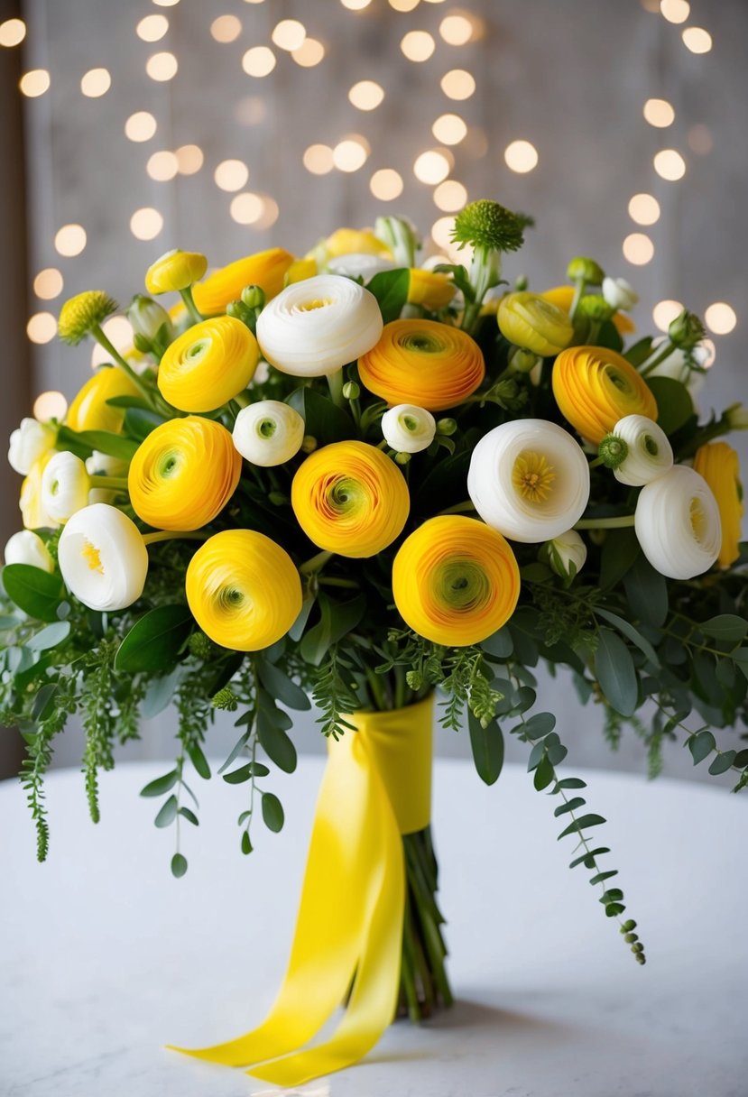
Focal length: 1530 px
Question: Say the depth of the yellow ranunculus located at (456,580). Measure in cm. Answer in a sentence.
Answer: The yellow ranunculus located at (456,580) has a depth from the camera of 73.1 cm.

Question: Say the depth of the yellow satin ribbon wrapping. Measure in cm. Answer in a sentence.
Answer: The yellow satin ribbon wrapping has a depth from the camera of 88.0 cm.

Question: Say the depth of the green leaf located at (616,673). Measure in cm. Answer in a sentence.
Answer: The green leaf located at (616,673) has a depth from the camera of 77.8 cm.

